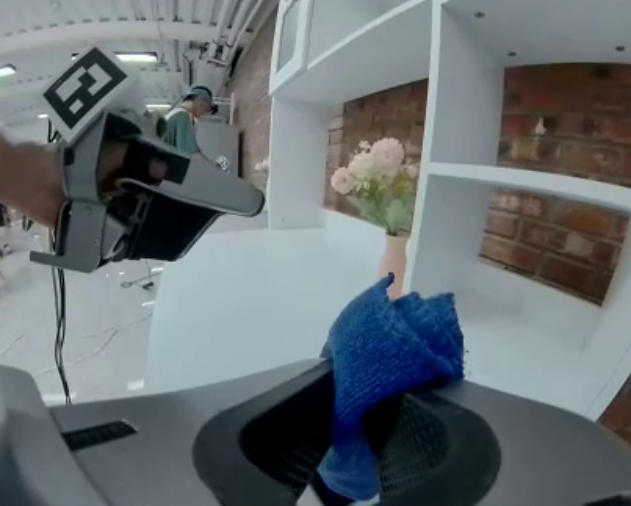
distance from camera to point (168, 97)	4.200 metres
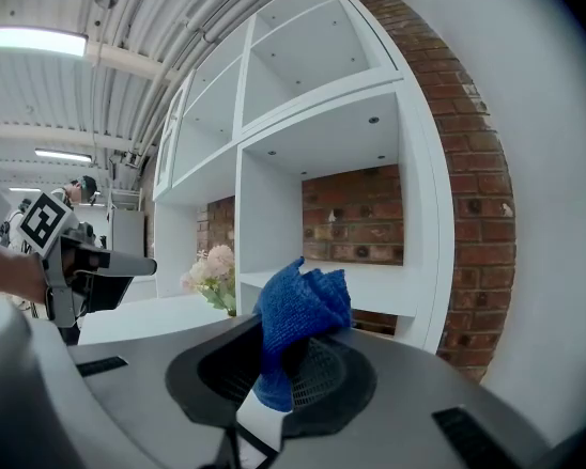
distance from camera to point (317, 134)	0.248 metres
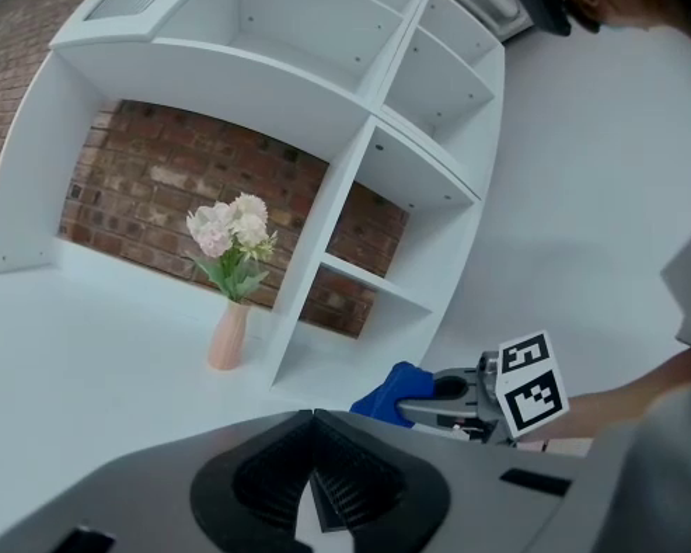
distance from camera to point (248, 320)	0.509 metres
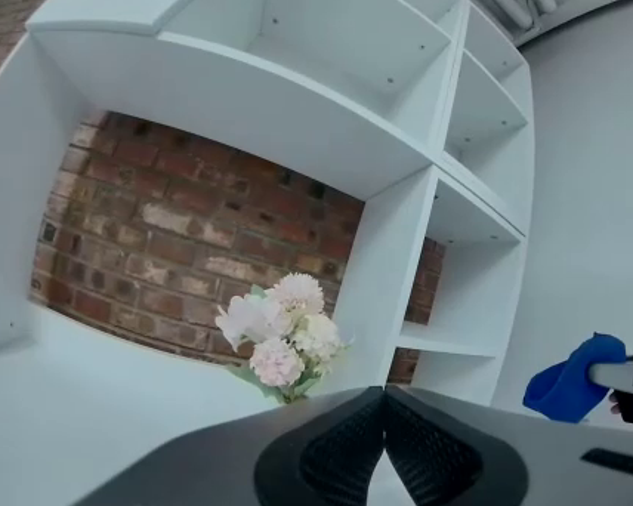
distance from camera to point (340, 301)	0.479 metres
